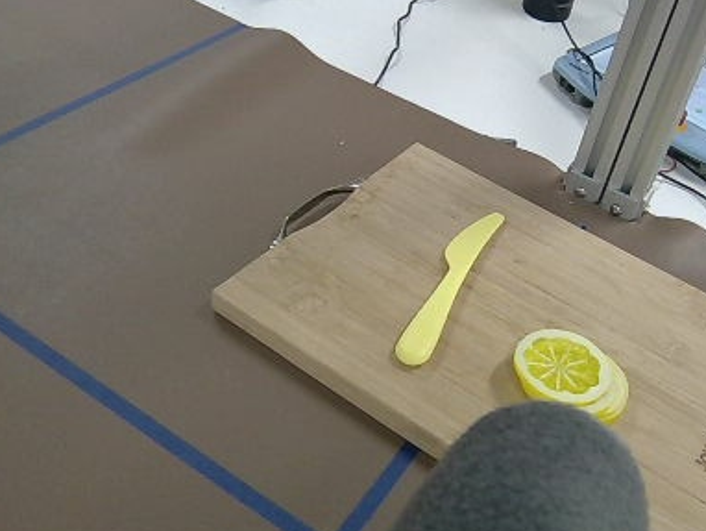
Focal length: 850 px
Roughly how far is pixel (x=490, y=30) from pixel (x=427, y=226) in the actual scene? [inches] 23.9 in
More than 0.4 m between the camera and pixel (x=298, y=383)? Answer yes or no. yes
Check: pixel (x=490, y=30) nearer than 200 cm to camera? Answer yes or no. yes
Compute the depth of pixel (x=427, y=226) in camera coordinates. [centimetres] Depth: 61.9 cm.
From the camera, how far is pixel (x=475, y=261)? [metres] 0.596 m or so.
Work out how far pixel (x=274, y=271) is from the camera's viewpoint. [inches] 22.4 in.
